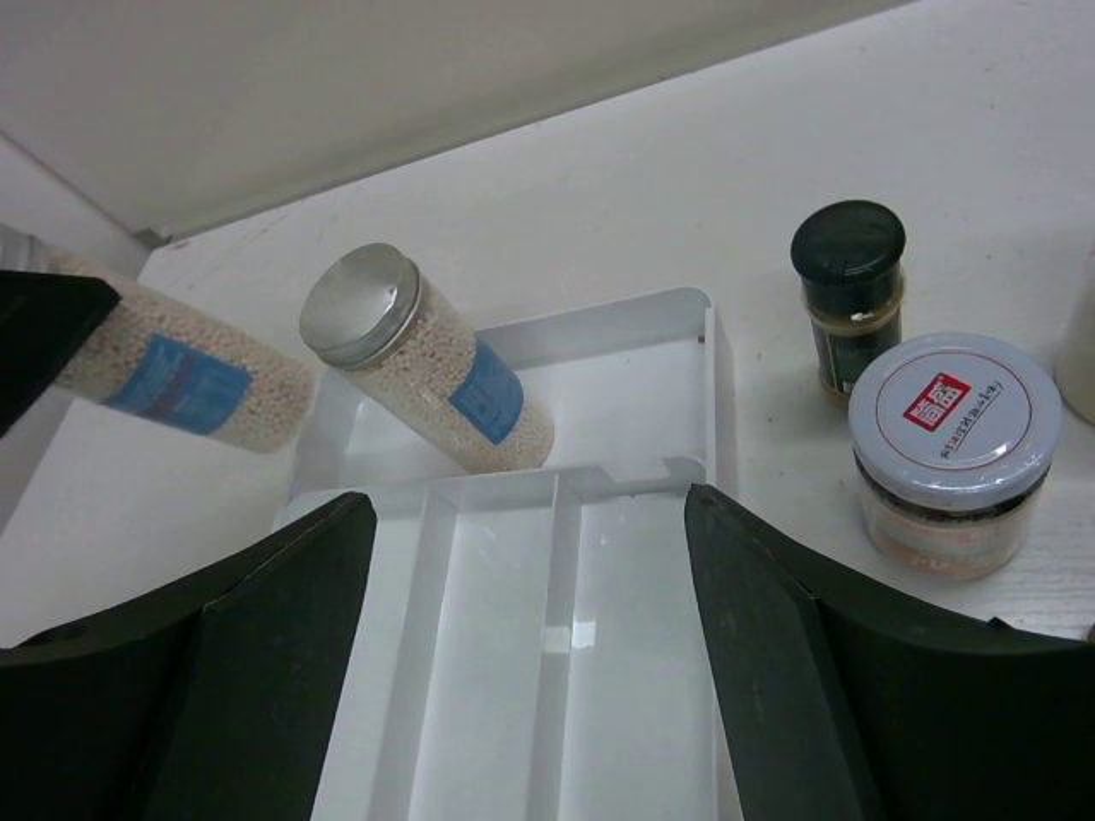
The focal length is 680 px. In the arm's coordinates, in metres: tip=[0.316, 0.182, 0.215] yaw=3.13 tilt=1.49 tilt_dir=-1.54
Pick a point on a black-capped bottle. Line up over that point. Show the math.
Black-capped bottle: pixel (852, 291)
Going straight down, the gripper lands at: (734, 685)
Gap right in the image: about 0.087 m
Gap up in the image: about 0.113 m
Image right, in the arm's axes = (cos(yaw), sin(yaw)) = (cos(3.13), sin(3.13)) = (-1.000, 0.012)
Image up, in the arm's axes = (-sin(yaw), cos(yaw)) = (-0.012, -1.000)
Move = gap right * image right + gap up * image up = 0.087 * (-1.000, 0.012) + 0.113 * (-0.012, -1.000) = (-0.088, -0.112) m
New position = tip + move = (0.316, 0.182) + (-0.088, -0.112) = (0.228, 0.070) m
Distance to move = sqrt((-0.088)^2 + (-0.112)^2) = 0.142 m
Lined up to begin with (within 0.02 m)? 0.142 >= 0.02, so no
